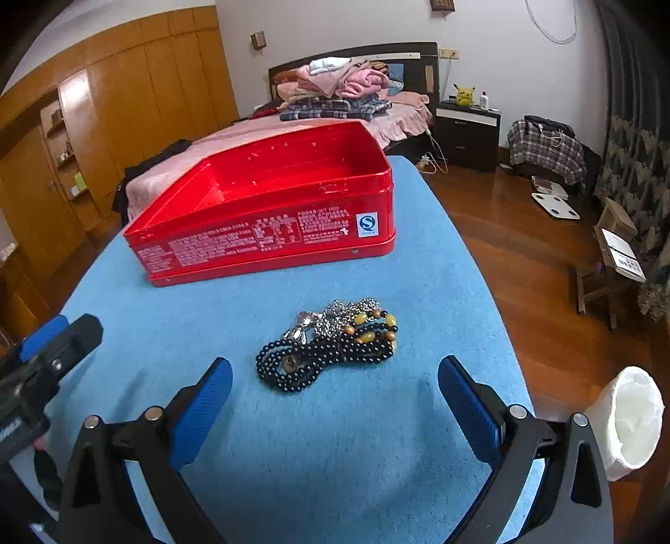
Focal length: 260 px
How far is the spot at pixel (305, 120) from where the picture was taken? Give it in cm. Looks like 113.0 cm.
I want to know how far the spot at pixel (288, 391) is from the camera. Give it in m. The camera is 0.129 m from the spot at pixel (288, 391).
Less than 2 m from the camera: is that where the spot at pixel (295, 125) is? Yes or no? Yes.
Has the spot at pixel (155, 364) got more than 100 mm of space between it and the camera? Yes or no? Yes.
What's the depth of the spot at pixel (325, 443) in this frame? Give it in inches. The spot at pixel (325, 443) sits about 4.2 in away.
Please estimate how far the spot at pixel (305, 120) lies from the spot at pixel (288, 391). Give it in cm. Roughly 136.0 cm in a straight line.
